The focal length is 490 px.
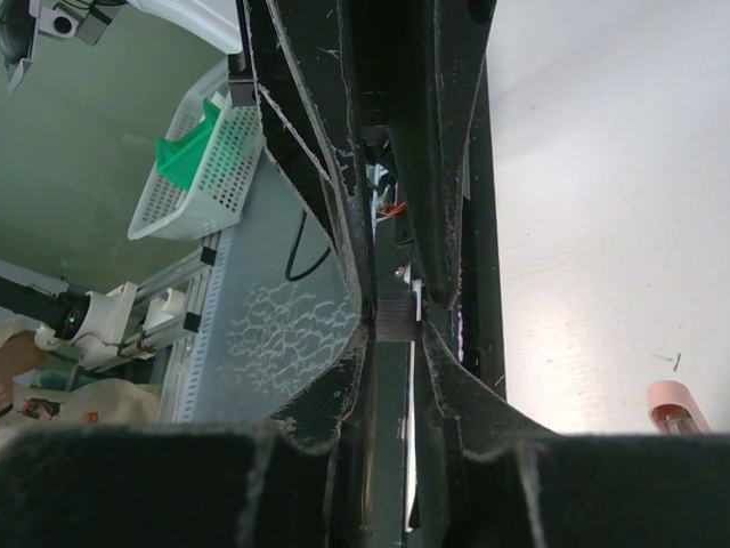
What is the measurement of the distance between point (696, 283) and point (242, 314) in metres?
0.581

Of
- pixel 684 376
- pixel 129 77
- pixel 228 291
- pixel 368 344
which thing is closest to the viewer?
pixel 368 344

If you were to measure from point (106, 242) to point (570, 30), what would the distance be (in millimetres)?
1661

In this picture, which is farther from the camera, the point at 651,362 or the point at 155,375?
the point at 155,375

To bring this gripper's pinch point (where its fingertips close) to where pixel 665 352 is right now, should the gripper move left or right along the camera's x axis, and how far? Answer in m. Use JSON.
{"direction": "right", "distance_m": 0.193}

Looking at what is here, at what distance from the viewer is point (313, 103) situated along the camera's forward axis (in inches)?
4.78

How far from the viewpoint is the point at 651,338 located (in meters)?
0.324

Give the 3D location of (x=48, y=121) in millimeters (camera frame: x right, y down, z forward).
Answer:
(-841, -406, 1364)

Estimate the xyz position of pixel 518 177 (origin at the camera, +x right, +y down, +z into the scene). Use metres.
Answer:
(0.149, -0.093, 0.464)

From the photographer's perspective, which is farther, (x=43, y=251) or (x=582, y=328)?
(x=43, y=251)

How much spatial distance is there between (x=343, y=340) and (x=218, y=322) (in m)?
0.304

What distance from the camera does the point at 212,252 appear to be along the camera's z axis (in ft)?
2.865

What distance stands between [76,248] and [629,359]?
6.000 feet

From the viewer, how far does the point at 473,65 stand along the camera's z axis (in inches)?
4.94

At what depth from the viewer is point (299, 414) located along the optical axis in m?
0.081

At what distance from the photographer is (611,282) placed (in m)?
0.359

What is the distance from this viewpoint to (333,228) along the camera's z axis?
0.153 metres

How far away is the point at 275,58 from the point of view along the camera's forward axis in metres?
0.149

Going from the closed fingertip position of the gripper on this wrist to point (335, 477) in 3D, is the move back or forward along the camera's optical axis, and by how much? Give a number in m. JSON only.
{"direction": "back", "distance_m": 0.103}

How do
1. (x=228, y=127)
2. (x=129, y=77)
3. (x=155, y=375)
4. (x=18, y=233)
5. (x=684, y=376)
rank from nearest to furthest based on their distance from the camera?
(x=684, y=376) → (x=228, y=127) → (x=155, y=375) → (x=129, y=77) → (x=18, y=233)

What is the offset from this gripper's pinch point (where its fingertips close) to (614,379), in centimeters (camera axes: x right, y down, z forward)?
(16.6, 5.7, 18.3)

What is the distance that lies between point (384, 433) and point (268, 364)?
22.8 cm

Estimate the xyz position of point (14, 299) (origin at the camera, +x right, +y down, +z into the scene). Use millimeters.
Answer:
(-633, 47, 931)

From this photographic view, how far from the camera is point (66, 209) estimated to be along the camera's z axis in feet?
5.262

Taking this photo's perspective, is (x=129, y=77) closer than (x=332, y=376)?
No

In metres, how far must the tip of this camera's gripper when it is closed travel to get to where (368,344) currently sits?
0.030

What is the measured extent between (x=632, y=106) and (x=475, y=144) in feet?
0.542
